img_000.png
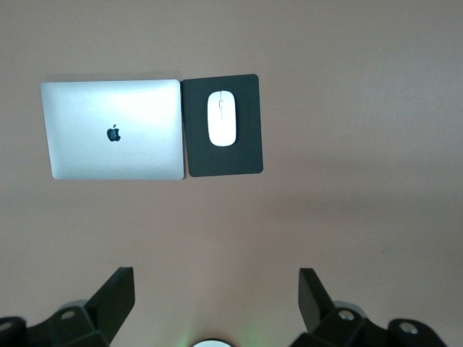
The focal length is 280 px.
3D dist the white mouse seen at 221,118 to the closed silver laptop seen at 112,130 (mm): 238
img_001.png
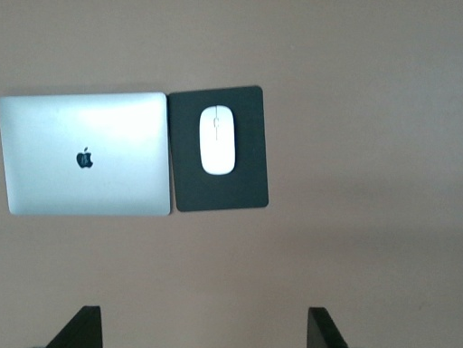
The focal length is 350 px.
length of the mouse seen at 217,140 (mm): 118
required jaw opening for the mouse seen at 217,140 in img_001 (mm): 60
